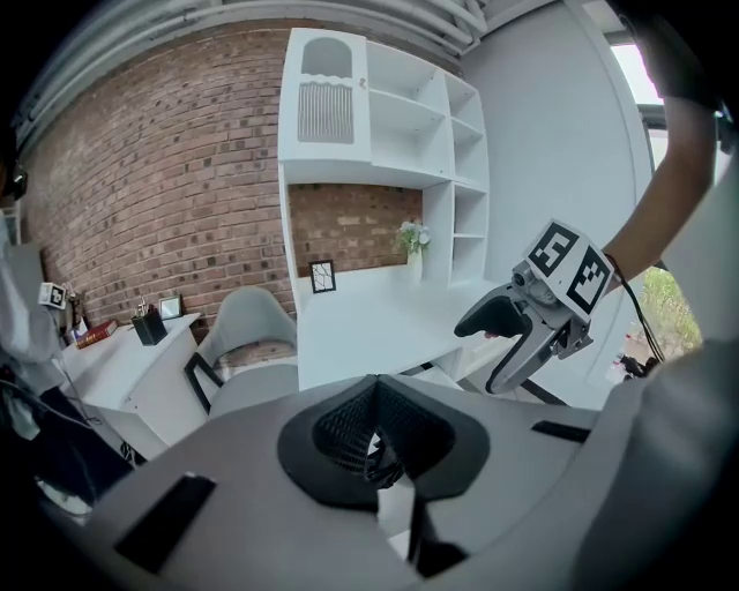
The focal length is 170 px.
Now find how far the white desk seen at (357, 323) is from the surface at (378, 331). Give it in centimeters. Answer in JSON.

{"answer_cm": 7.7}

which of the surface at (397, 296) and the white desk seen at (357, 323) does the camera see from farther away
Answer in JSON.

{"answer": "surface at (397, 296)"}

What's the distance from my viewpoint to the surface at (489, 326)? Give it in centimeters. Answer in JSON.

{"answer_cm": 23.3}

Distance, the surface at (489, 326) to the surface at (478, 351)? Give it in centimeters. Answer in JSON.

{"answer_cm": 29.3}

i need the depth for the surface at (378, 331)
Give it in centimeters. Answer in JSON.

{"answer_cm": 47.3}

